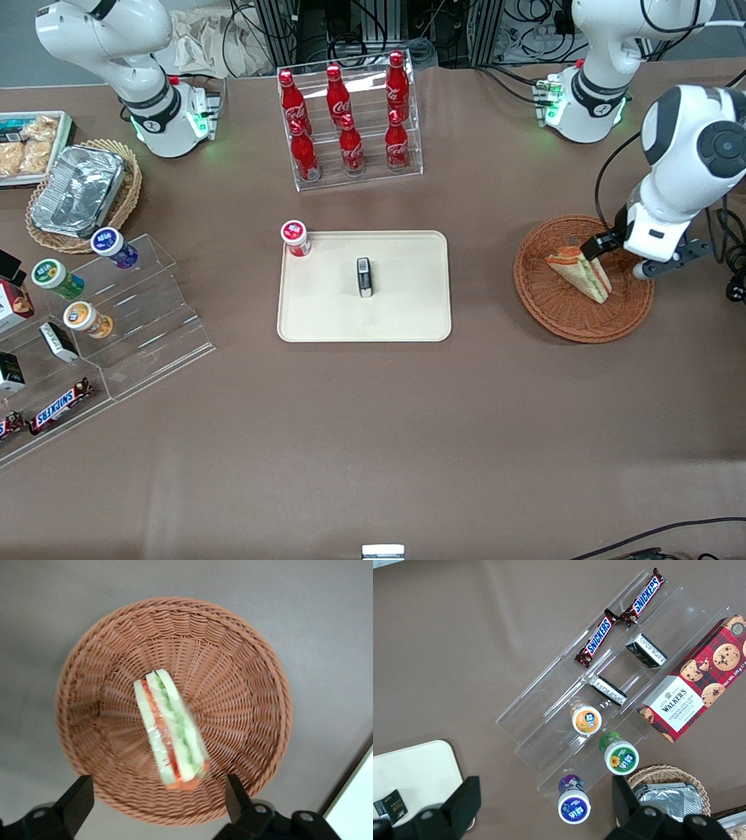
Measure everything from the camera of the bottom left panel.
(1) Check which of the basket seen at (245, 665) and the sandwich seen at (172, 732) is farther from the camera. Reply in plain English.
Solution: Between the basket seen at (245, 665) and the sandwich seen at (172, 732), the greater distance from the camera belongs to the basket.
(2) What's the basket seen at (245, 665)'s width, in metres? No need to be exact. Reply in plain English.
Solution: Measured across, the basket seen at (245, 665) comes to 0.29m.
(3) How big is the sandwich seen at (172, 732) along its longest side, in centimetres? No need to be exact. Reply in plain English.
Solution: Tip to tip, the sandwich seen at (172, 732) measures about 14cm.
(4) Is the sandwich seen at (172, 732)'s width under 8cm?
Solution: yes
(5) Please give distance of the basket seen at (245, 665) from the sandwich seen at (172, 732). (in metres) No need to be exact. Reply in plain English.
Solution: The distance of the basket seen at (245, 665) from the sandwich seen at (172, 732) is about 0.13m.
